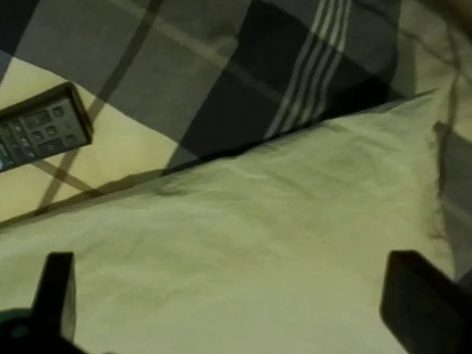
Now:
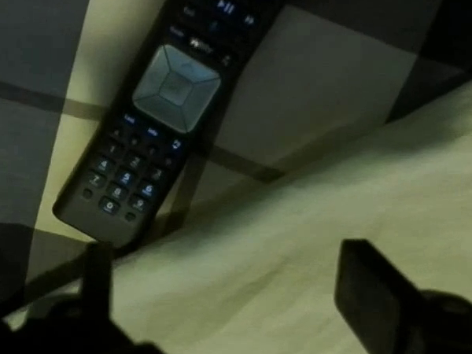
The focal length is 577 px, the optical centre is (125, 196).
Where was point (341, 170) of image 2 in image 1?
[129, 201]
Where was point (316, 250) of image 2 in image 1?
[113, 241]
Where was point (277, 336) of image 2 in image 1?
[85, 284]
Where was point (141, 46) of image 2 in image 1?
[30, 113]
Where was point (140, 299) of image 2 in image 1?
[10, 256]
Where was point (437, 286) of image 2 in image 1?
[167, 266]
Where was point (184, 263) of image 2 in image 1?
[39, 239]
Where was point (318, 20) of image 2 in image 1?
[129, 117]
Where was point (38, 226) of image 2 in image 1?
out of view
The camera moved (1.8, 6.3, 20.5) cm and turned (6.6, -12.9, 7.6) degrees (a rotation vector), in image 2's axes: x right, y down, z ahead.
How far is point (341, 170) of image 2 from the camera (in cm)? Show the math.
In image 1: (129, 201)
Lens distortion: small
With the camera's turn undone = (129, 201) rotated by (-6.6, 12.9, -7.6) degrees = (267, 260)
Parallax in y = 260 - 170 = 90 px
Pixels from centre = 260 - 196 = 64 px
Depth = (focal length * move down - pixels from centre * move ahead) / parallax = (577 * 6.3 - 64 * 20.5) / 90 = (3635.1 - 1312) / 90 = 2323.1 / 90 = 25.8 cm
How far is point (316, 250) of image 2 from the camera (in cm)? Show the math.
In image 1: (113, 241)
Lens distortion: small
With the camera's turn undone = (113, 241) rotated by (-6.6, 12.9, -7.6) degrees = (256, 303)
Parallax in x = 256 - 316 = -60 px
Pixels from centre = 256 - 125 = 131 px
Depth = (focal length * move right - pixels from centre * move ahead) / parallax = (577 * 1.8 - 131 * 20.5) / (-60) = (1038.6 - 2685.5) / (-60) = -1646.9 / (-60) = 27.4 cm
